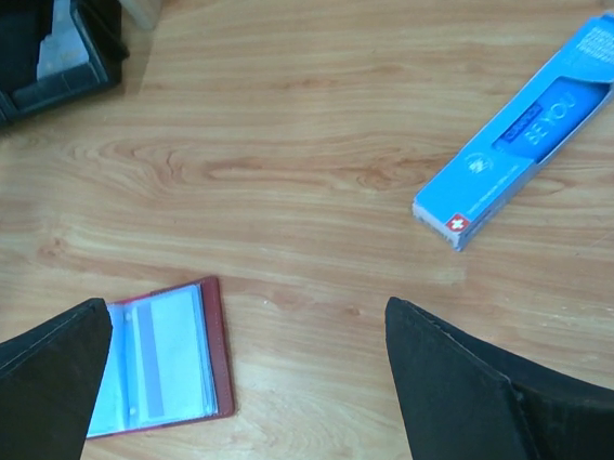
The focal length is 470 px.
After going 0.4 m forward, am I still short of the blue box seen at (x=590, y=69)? no
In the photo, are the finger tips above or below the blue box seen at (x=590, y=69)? below
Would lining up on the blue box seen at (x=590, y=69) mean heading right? yes
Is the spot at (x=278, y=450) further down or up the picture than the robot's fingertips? down
